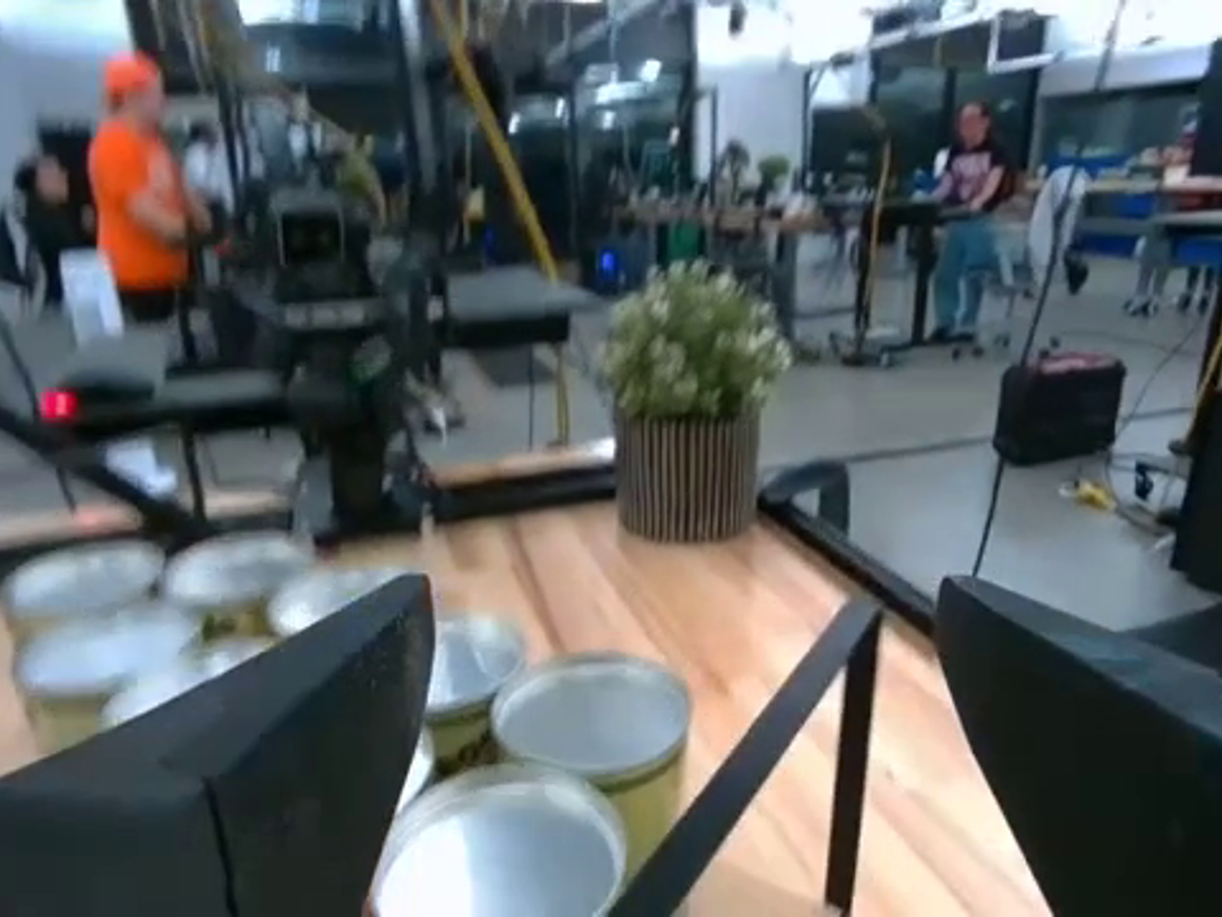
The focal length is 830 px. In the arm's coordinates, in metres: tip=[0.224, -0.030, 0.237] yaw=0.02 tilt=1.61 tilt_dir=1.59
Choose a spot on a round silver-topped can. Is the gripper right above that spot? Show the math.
Round silver-topped can: pixel (75, 584)
Spot straight below the gripper: below the picture
Offset right in the picture ≈ -0.263 m
Offset up in the picture ≈ 0.240 m
Picture right, in the arm's axes = (cos(yaw), sin(yaw)) = (cos(0.02), sin(0.02)) = (1.000, 0.020)
Picture up, in the arm's axes = (-sin(yaw), cos(yaw)) = (-0.020, 1.000)
Move = offset right × picture right + offset up × picture up = -0.263 × (1.000, 0.020) + 0.240 × (-0.020, 1.000) = (-0.268, 0.235) m
Goal = tip + move = (0.224, -0.030) + (-0.268, 0.235) = (-0.044, 0.205) m
Length of the move = √((-0.268)² + 0.235²) = 0.356 m
Lined up (within 0.02 m)? 0.356 ≥ 0.02, so no
